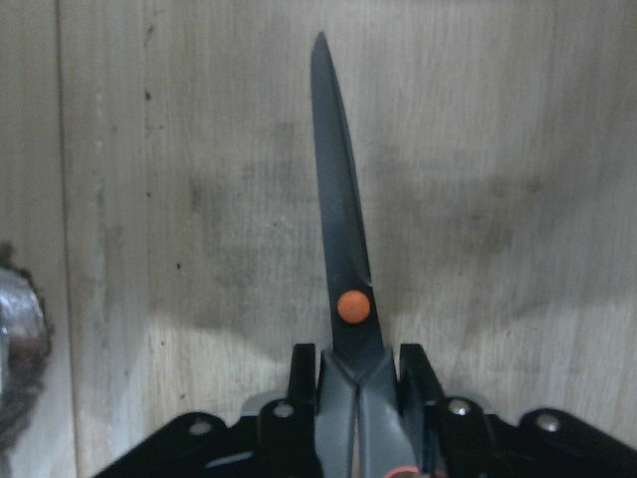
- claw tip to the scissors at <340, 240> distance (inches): 2.4
